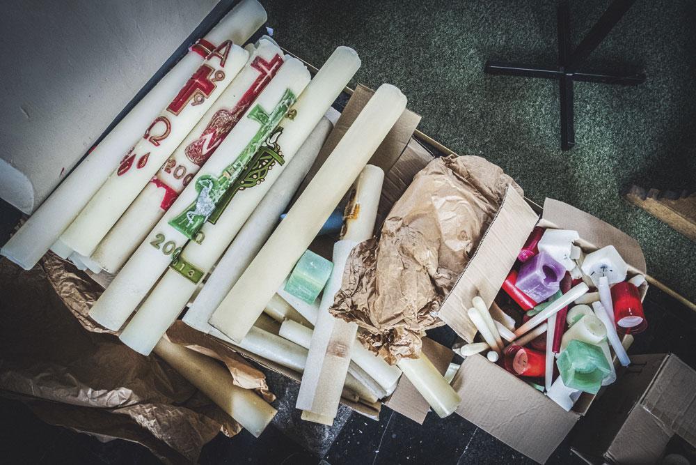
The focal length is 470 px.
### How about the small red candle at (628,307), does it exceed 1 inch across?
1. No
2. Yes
2

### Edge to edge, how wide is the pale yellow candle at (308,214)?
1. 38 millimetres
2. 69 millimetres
2

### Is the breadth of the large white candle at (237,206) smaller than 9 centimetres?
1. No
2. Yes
2

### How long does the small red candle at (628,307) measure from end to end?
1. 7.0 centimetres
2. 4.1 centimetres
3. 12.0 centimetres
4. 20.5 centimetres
3

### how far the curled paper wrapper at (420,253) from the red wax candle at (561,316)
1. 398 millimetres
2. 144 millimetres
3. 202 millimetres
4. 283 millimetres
1

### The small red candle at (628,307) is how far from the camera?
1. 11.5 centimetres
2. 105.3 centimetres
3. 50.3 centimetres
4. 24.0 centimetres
2

